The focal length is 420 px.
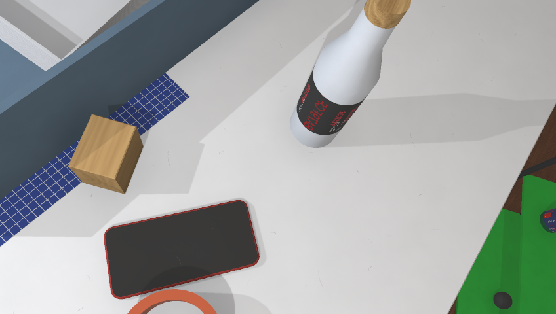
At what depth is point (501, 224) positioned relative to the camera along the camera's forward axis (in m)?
1.546

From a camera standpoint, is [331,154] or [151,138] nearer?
[151,138]

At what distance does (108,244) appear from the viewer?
42.8 cm

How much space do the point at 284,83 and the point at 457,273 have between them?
0.307m

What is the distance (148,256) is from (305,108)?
0.731ft

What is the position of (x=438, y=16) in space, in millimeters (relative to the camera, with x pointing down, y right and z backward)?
(-206, 235, -619)

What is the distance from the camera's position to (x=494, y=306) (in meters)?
1.436

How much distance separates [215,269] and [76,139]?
0.683 ft

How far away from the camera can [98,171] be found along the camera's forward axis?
402 mm

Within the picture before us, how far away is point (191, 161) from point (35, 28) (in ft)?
0.690

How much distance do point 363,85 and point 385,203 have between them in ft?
0.591

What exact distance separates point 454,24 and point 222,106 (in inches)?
14.45

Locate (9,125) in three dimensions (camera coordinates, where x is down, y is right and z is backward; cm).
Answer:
(-2.7, -23.0, -36.2)

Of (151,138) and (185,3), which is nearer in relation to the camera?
(185,3)

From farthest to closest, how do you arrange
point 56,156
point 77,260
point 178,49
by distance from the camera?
point 178,49 → point 56,156 → point 77,260

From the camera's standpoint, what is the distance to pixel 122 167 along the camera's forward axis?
41.7 centimetres

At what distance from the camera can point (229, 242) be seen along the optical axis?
45.0 cm

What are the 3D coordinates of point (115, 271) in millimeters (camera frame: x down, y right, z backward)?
(114, -162, -421)

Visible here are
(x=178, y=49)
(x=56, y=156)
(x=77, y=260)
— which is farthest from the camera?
(x=178, y=49)

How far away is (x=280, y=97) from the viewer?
52.9cm

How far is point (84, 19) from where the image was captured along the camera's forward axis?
18.06 inches

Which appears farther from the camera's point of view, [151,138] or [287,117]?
[287,117]

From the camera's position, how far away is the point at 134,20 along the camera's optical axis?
0.393 meters
